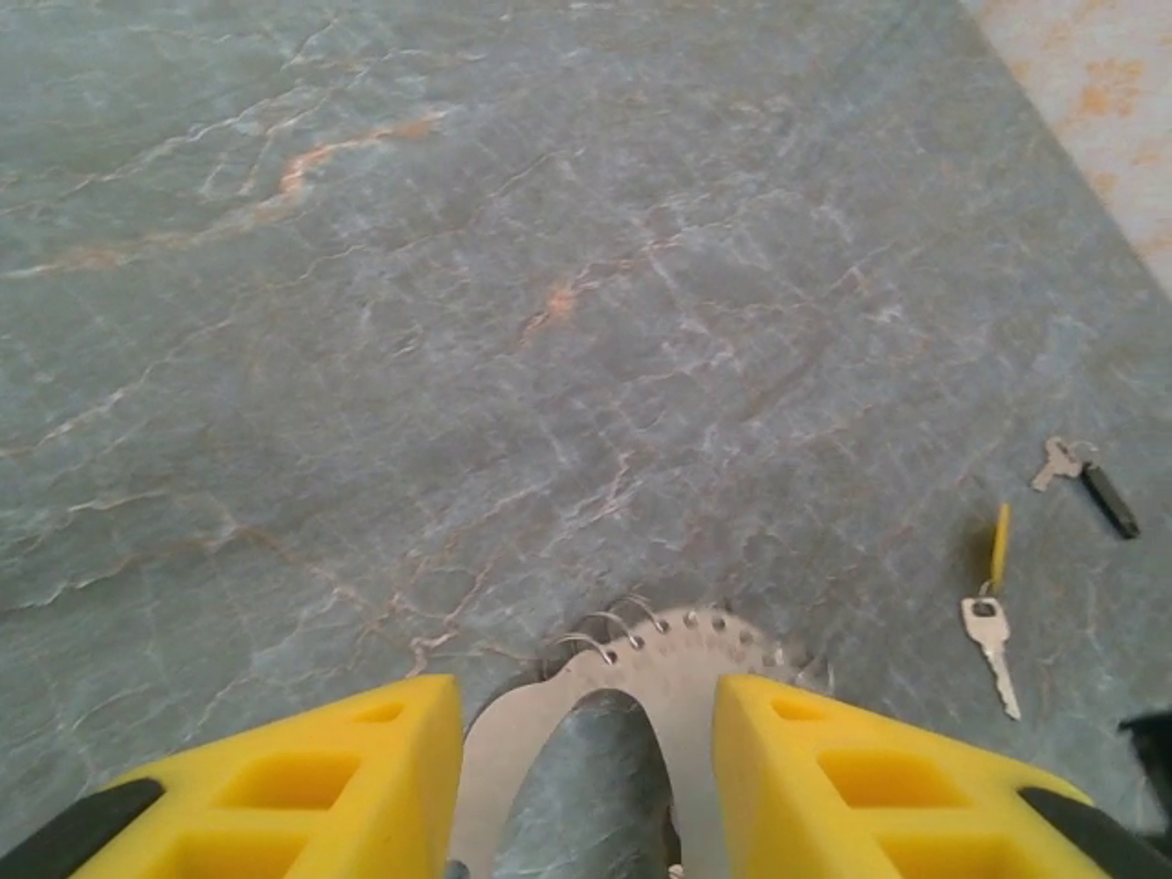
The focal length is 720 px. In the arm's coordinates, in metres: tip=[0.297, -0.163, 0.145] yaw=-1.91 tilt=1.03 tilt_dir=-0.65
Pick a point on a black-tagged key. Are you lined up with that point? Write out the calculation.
Black-tagged key: at (1117, 511)
Where the gripper would land, going straight down: (376, 776)
Offset right in the picture ≈ 0.394 m
Offset up in the picture ≈ 0.146 m
Picture right, in the arm's axes = (cos(yaw), sin(yaw)) = (cos(-1.91), sin(-1.91)) = (-0.333, -0.943)
Picture up, in the arm's axes = (-sin(yaw), cos(yaw)) = (0.943, -0.333)
Move = offset right × picture right + offset up × picture up = 0.394 × (-0.333, -0.943) + 0.146 × (0.943, -0.333) = (0.006, -0.420) m
New position = tip + move = (0.297, -0.163) + (0.006, -0.420) = (0.303, -0.583) m
Length of the move = √(0.006² + (-0.420)²) = 0.420 m
Lined up (within 0.02 m)? 0.420 ≥ 0.02, so no
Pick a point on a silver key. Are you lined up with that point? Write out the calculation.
Silver key: at (982, 614)
Where the gripper would land, going straight down: (376, 776)
Offset right in the picture ≈ 0.264 m
Offset up in the picture ≈ 0.074 m
Picture right, in the arm's axes = (cos(yaw), sin(yaw)) = (cos(-1.91), sin(-1.91)) = (-0.333, -0.943)
Picture up, in the arm's axes = (-sin(yaw), cos(yaw)) = (0.943, -0.333)
Move = offset right × picture right + offset up × picture up = 0.264 × (-0.333, -0.943) + 0.074 × (0.943, -0.333) = (-0.018, -0.274) m
New position = tip + move = (0.297, -0.163) + (-0.018, -0.274) = (0.279, -0.437) m
Length of the move = √((-0.018)² + (-0.274)²) = 0.275 m
Lined up (within 0.02 m)? 0.275 ≥ 0.02, so no
